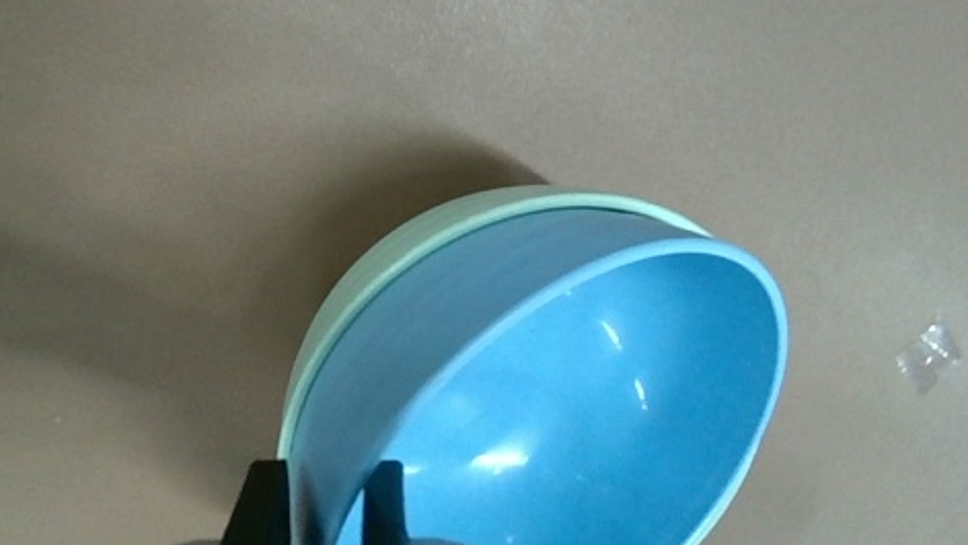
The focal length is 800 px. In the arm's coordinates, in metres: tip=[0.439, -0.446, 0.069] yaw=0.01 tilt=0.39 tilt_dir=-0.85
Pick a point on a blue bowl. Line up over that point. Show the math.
Blue bowl: at (562, 356)
Spot straight below the gripper: (328, 507)
Gap right in the image ≈ 0.084 m
Gap up in the image ≈ -0.014 m (as if seen from straight overhead; perspective puts the point's pixel above the landing spot)
Image right, in the arm's axes = (cos(yaw), sin(yaw)) = (cos(0.01), sin(0.01)) = (1.000, 0.010)
Image up, in the arm's axes = (-sin(yaw), cos(yaw)) = (-0.010, 1.000)
Move = gap right × image right + gap up × image up = 0.084 × (1.000, 0.010) + (-0.014) × (-0.010, 1.000) = (0.084, -0.013) m
New position = tip + move = (0.439, -0.446) + (0.084, -0.013) = (0.523, -0.459) m
Length of the move = √(0.084² + (-0.013)²) = 0.085 m
Lined up to begin with (within 0.02 m)? 0.085 ≥ 0.02, so no
